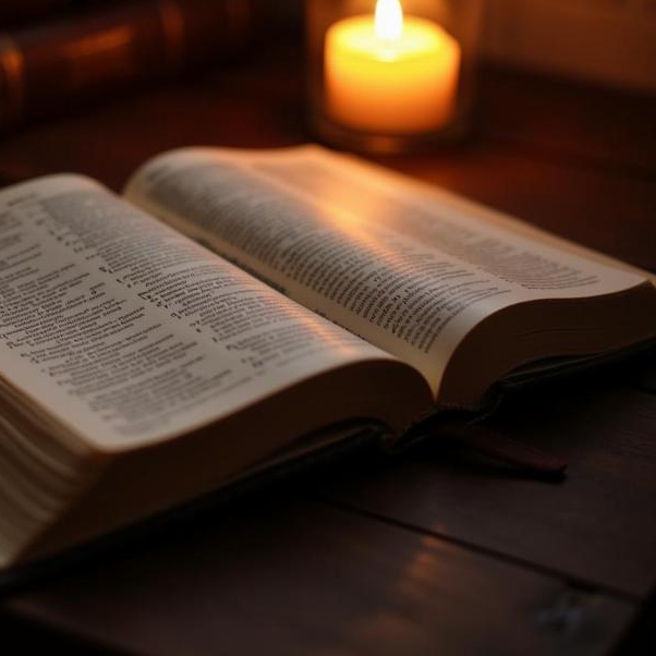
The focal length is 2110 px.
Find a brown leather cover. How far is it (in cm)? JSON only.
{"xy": [29, 70], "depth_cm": 99.6}
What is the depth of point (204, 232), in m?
0.851
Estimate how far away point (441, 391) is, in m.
0.757
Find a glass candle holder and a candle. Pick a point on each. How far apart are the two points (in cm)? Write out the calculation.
Glass candle holder: pixel (391, 37), depth ≈ 96.5 cm
Candle: pixel (390, 71), depth ≈ 95.9 cm
Offset across the image ≈ 1.6 cm
Depth offset = 96.5 − 95.9 = 0.6 cm
Distance = √(offset across the image² + depth offset²) = √(1.6² + 0.6²) = 1.7 cm
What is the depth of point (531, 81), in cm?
108.3
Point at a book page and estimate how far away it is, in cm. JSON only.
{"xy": [108, 311], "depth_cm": 77.3}
